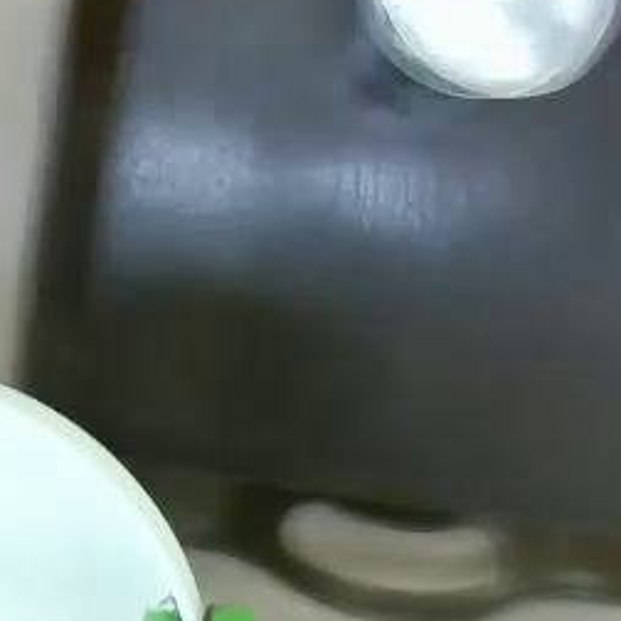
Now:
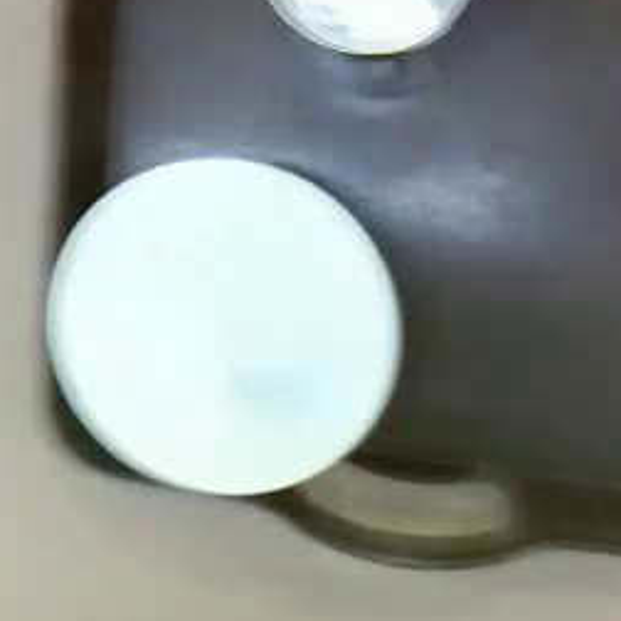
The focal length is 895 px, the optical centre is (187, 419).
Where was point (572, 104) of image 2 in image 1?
[598, 136]
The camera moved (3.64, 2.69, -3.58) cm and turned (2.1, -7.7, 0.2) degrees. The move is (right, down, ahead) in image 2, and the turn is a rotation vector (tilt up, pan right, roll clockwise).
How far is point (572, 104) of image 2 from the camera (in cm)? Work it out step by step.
In image 1: (598, 136)
Lens distortion: too large to triangulate
Depth ≈ 29.5 cm
